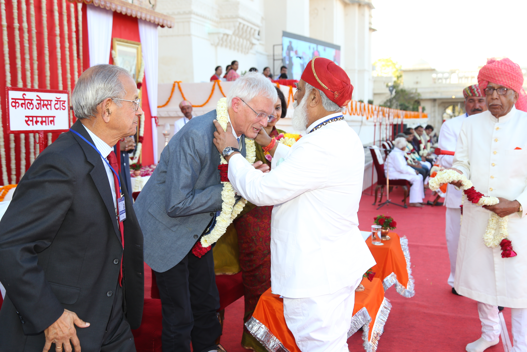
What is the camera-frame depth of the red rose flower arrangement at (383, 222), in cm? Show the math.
Edge pixels: (374, 220), (396, 224)
Physical span across the view ≈ 22.8 cm
Span in pixels = √((396 - 374)² + (224 - 220)²) = 22 px
Focal length ≈ 380 px
Distance from the camera = focal length × physical span / span in pixels = 380 × 22.8 / 22 = 393.8 cm
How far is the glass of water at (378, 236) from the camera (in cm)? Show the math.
Edge pixels: (377, 224), (377, 245)
Physical span across the view ≈ 19.3 cm
Span in pixels = 245 - 224 = 21 px
Distance from the camera = focal length × physical span / span in pixels = 380 × 19.3 / 21 = 349.2 cm
